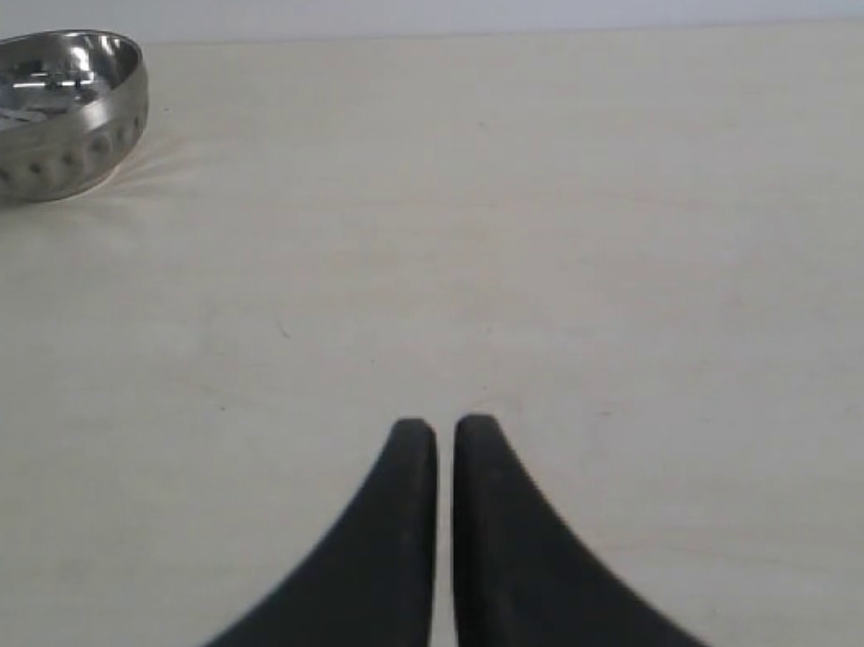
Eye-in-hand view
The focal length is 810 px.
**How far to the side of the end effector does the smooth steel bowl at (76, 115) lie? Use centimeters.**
19.3 centimeters to the left

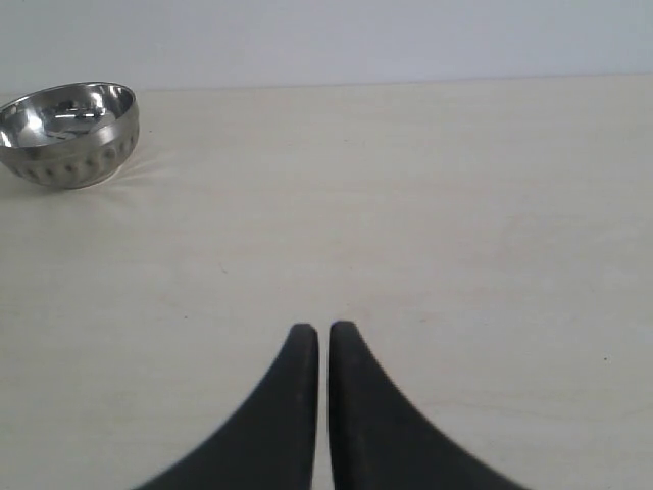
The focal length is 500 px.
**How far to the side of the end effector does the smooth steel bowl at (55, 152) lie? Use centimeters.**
22.1 centimeters to the left

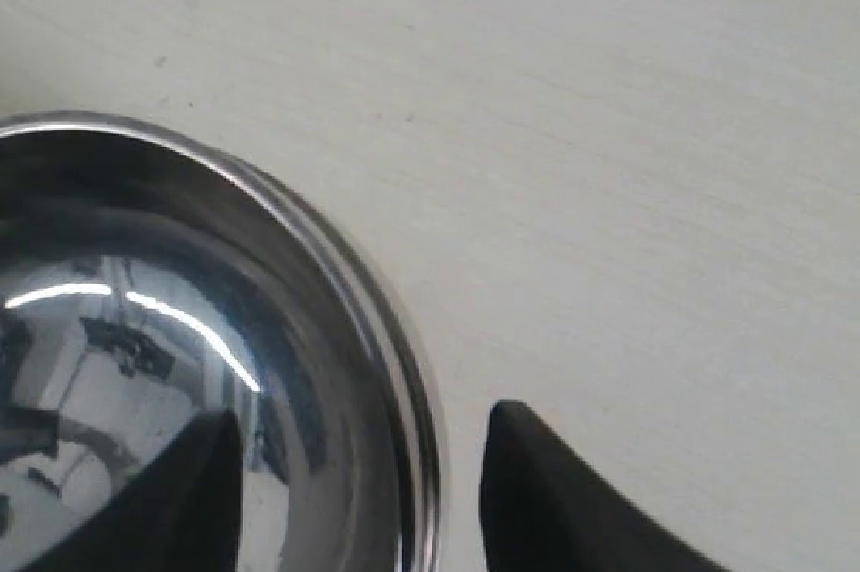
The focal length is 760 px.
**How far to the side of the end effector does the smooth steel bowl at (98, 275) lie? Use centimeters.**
5.3 centimeters to the left

